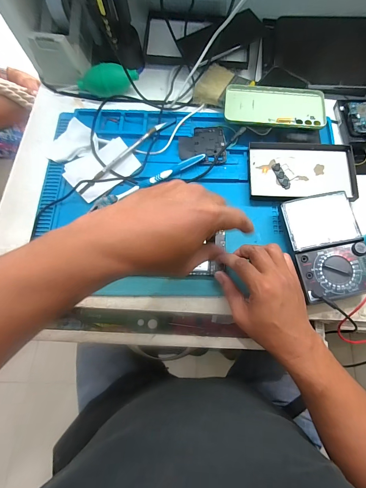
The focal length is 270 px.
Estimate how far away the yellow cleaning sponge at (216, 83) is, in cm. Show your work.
Edge pixels: (216, 64), (200, 105)
Real size ≈ 8.0 cm
Size in pixels = √((216 - 200)² + (105 - 64)²) = 44 px
Depth = focal length × real size / size in pixels = 270 × 8.0 / 44 = 49.1 cm
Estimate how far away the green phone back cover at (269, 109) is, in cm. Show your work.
Edge pixels: (224, 103), (325, 111)
Real size ≈ 17.0 cm
Size in pixels = √((325 - 224)² + (111 - 103)²) = 101 px
Depth = focal length × real size / size in pixels = 270 × 17.0 / 101 = 45.4 cm
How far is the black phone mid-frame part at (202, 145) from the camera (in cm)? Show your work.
Edge pixels: (177, 145), (225, 145)
Real size ≈ 8.0 cm
Size in pixels = 225 - 177 = 48 px
Depth = focal length × real size / size in pixels = 270 × 8.0 / 48 = 45.0 cm
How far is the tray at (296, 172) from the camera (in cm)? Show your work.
Edge pixels: (248, 171), (356, 173)
Real size ≈ 17.6 cm
Size in pixels = √((356 - 248)² + (173 - 171)²) = 108 px
Depth = focal length × real size / size in pixels = 270 × 17.6 / 108 = 44.0 cm
